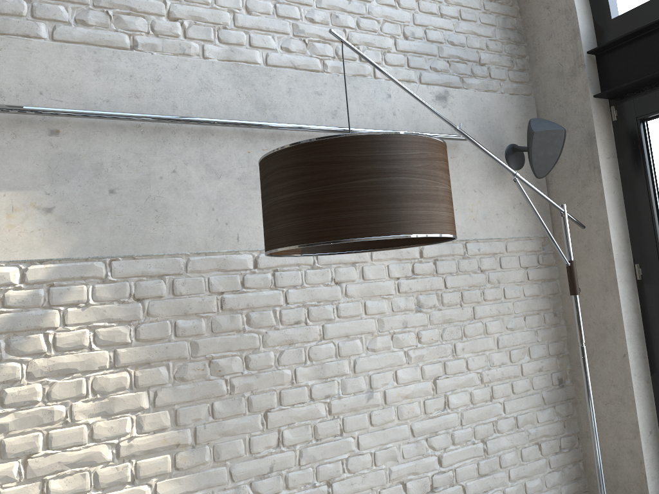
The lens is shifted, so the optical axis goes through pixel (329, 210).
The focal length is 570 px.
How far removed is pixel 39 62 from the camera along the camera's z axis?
201 cm

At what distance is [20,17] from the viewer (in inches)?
79.1

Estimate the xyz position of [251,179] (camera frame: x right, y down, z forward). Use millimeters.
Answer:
(-317, -123, 2311)

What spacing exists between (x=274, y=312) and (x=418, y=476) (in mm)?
981

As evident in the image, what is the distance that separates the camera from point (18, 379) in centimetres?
183

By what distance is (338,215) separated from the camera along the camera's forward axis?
4.61 feet

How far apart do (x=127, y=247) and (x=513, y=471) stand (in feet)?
6.74

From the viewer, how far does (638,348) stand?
108 inches

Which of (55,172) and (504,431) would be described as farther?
(504,431)

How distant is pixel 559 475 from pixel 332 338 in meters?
1.46

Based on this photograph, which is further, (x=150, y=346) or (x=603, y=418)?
(x=603, y=418)

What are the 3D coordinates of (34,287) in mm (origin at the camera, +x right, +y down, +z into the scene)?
(-981, 257, 1894)

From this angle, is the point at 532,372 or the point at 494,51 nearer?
the point at 532,372

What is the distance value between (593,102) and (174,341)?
231 cm

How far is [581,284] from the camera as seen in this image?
2938 mm

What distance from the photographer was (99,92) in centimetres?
208

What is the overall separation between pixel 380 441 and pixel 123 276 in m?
1.26

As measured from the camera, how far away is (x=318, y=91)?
2528mm

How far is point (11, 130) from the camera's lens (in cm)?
193

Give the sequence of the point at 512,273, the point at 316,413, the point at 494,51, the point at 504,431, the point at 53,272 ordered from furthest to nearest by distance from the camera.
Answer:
the point at 494,51 → the point at 512,273 → the point at 504,431 → the point at 316,413 → the point at 53,272

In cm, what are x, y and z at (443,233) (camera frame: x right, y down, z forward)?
(30, 6, 149)

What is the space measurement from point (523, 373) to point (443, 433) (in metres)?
0.56

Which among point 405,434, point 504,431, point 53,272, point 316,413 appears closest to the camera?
point 53,272
